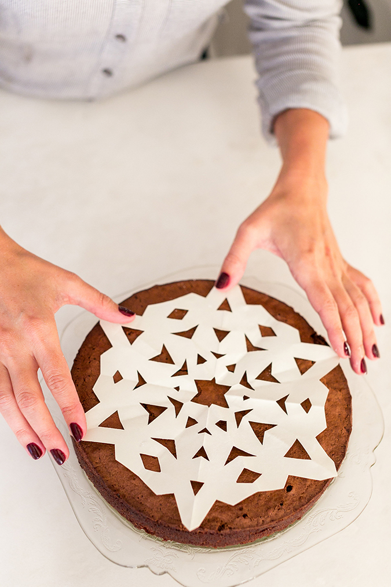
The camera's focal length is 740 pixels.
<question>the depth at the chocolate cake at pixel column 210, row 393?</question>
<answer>64.3 cm.</answer>
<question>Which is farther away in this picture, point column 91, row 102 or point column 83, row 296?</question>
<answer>Point column 91, row 102.</answer>
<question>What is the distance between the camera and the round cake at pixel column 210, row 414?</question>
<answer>62.5 cm.</answer>
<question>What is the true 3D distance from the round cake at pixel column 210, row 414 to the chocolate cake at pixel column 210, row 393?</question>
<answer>2.3 cm.</answer>
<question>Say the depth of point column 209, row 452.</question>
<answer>60.2 cm.</answer>
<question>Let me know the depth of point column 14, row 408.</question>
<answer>59.7 cm.</answer>
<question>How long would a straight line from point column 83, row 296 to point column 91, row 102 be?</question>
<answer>37.0 cm.</answer>
